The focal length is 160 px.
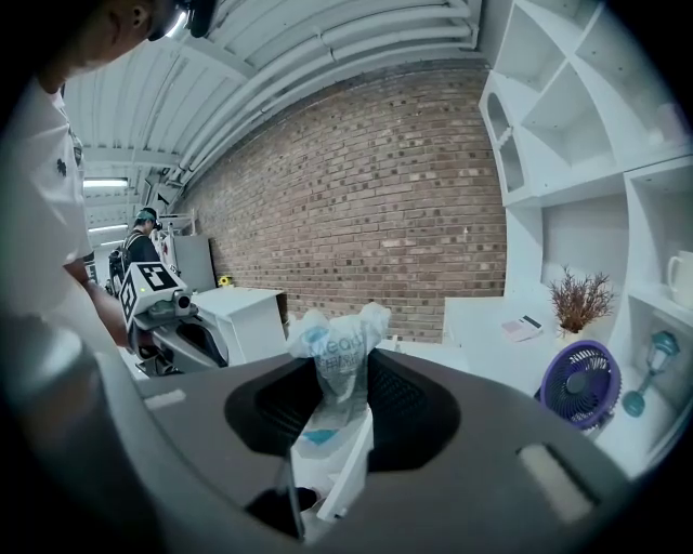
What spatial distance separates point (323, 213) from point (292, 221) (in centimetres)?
30.8

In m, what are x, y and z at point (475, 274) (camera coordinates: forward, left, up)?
(0.891, -0.825, -0.013)

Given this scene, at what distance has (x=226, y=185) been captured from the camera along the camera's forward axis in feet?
5.319

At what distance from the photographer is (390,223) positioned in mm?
1041

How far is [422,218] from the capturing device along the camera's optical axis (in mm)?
957

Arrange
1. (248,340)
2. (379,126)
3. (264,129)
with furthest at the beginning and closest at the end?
1. (264,129)
2. (248,340)
3. (379,126)

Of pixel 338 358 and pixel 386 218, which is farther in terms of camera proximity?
pixel 386 218

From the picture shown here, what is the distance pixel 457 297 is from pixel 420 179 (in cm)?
80.6

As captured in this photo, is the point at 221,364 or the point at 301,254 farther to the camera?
the point at 301,254

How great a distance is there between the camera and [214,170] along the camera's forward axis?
1.694 m

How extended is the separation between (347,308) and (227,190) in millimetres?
1986

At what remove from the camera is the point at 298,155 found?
118.7 centimetres

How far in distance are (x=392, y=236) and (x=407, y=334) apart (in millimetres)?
733

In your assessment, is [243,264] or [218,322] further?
[243,264]

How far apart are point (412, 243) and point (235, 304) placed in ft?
4.717

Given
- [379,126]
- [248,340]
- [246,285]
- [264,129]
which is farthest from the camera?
[246,285]

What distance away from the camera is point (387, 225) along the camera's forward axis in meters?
1.052

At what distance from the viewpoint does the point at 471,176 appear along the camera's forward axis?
0.780 metres

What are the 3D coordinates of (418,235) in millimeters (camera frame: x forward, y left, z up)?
(989, -459, 239)

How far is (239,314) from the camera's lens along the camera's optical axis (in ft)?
3.535

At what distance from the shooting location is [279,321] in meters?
1.459

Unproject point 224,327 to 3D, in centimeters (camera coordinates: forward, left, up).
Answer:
(111.0, 99.4, -44.8)

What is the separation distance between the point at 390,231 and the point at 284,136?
1.315 m
